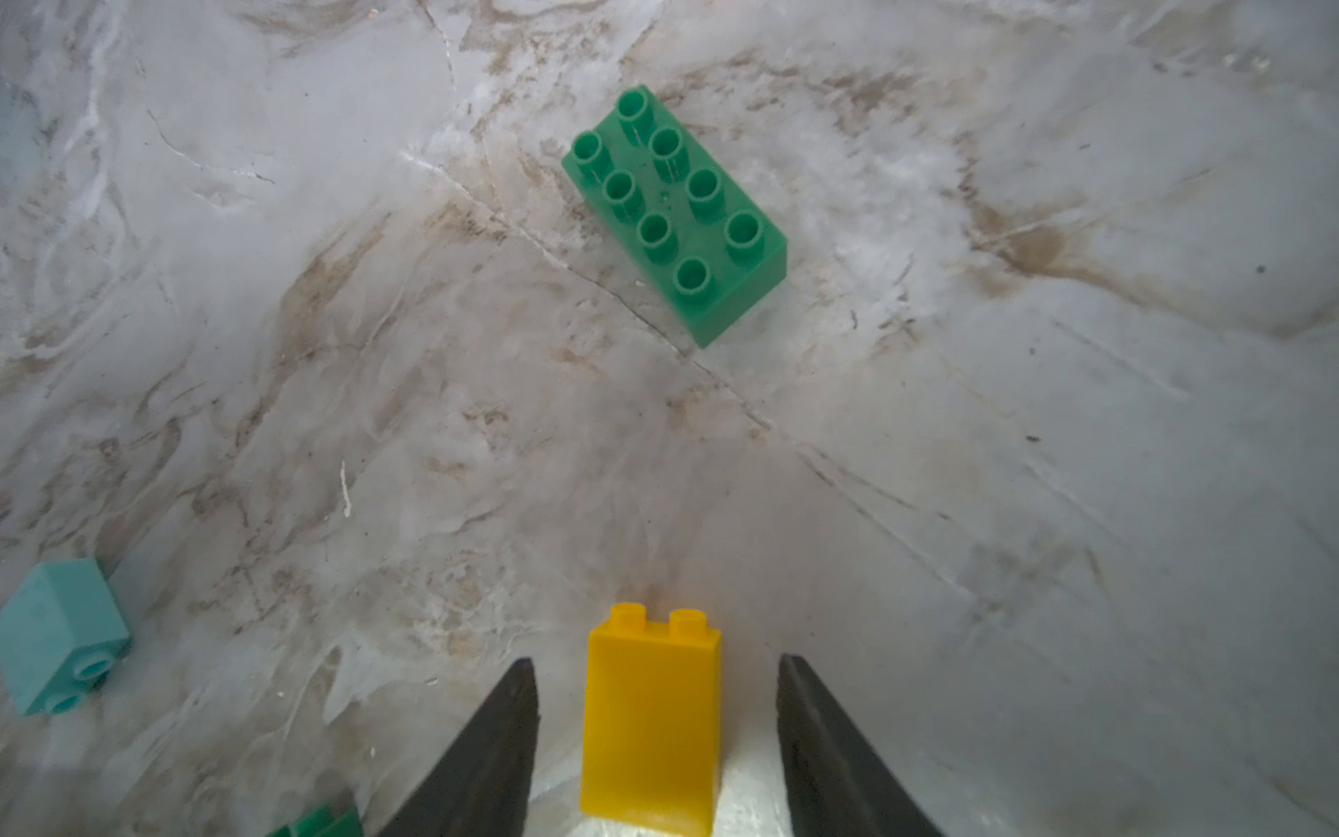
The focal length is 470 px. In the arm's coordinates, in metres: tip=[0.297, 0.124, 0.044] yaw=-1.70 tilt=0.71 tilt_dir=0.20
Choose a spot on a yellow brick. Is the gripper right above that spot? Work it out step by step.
Yellow brick: at (653, 725)
Going straight down, the gripper lands at: (681, 660)
Offset right in the image: about -0.007 m
Offset up in the image: about -0.014 m
Image right, in the arm's axes = (cos(yaw), sin(yaw)) = (cos(-1.70), sin(-1.70)) = (-0.129, -0.992)
Image up, in the arm's axes = (-sin(yaw), cos(yaw)) = (0.992, -0.129)
Move = offset right * image right + offset up * image up = -0.007 * (-0.129, -0.992) + (-0.014) * (0.992, -0.129) = (-0.013, 0.009) m
Goal = tip + move = (0.297, 0.124) + (-0.013, 0.009) = (0.284, 0.133) m
Distance to move = sqrt((-0.013)^2 + 0.009^2) = 0.016 m
Lined up (within 0.02 m)? 0.016 < 0.02, so yes
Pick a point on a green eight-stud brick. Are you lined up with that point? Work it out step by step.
Green eight-stud brick: at (678, 210)
Going straight down, the gripper lands at: (681, 660)
Offset right in the image: about 0.000 m
Offset up in the image: about 0.106 m
Image right, in the arm's axes = (cos(yaw), sin(yaw)) = (cos(-1.70), sin(-1.70)) = (-0.129, -0.992)
Image up, in the arm's axes = (-sin(yaw), cos(yaw)) = (0.992, -0.129)
Move = offset right * image right + offset up * image up = 0.000 * (-0.129, -0.992) + 0.106 * (0.992, -0.129) = (0.105, -0.014) m
Goal = tip + move = (0.297, 0.124) + (0.105, -0.014) = (0.402, 0.110) m
Distance to move = sqrt(0.105^2 + (-0.014)^2) = 0.106 m
Lined up (within 0.02 m)? 0.106 >= 0.02, so no
